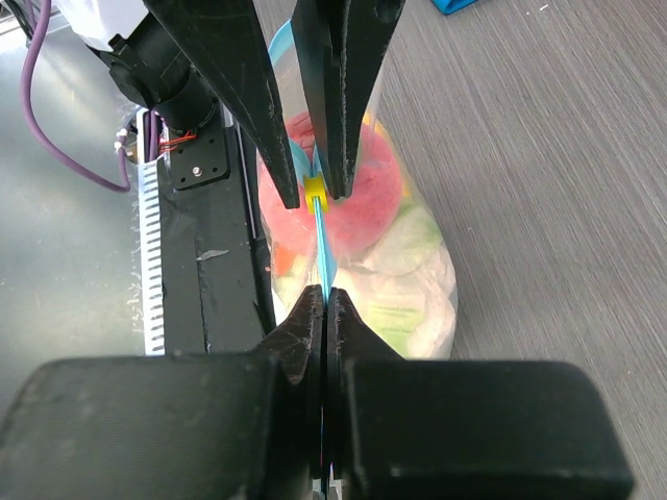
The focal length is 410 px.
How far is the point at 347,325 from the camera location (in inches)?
4.12

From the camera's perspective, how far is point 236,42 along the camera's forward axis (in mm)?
92

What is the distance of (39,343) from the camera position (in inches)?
17.39

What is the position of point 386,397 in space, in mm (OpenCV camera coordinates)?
(4, 12, 33)

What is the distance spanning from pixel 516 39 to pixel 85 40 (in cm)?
42.7

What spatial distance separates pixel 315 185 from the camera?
0.530 ft

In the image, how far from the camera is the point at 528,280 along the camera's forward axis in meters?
0.355

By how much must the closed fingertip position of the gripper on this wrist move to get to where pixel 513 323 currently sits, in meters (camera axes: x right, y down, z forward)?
(0.155, 0.045, 0.197)

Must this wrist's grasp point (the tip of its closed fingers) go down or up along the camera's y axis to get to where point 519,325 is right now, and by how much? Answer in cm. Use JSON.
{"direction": "down", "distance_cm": 4.7}

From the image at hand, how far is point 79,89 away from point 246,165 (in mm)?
303

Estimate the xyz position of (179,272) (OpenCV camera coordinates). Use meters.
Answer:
(-0.165, 0.024, 0.431)

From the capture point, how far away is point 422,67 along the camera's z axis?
0.453 meters

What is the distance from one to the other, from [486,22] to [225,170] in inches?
13.22

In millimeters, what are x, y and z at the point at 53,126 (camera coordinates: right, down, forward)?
(-383, -168, 550)

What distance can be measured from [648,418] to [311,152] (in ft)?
1.064

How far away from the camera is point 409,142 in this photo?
426 millimetres

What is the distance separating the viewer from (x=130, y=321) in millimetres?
426

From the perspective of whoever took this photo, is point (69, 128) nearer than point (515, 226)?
No

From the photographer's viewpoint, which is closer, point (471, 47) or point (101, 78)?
point (471, 47)

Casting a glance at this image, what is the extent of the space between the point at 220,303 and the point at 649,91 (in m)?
0.466

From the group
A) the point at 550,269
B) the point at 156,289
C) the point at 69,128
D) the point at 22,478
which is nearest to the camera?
the point at 22,478

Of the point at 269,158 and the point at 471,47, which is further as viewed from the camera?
the point at 471,47

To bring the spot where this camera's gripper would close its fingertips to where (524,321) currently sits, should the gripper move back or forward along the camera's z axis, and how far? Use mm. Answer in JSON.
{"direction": "forward", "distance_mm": 196}

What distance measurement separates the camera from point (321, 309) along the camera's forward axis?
0.119 metres

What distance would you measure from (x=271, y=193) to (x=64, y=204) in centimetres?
42.8

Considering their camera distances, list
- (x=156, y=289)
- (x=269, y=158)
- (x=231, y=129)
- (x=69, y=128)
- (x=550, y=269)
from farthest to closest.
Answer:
1. (x=69, y=128)
2. (x=231, y=129)
3. (x=156, y=289)
4. (x=550, y=269)
5. (x=269, y=158)

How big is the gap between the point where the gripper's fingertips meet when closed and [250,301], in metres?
0.269
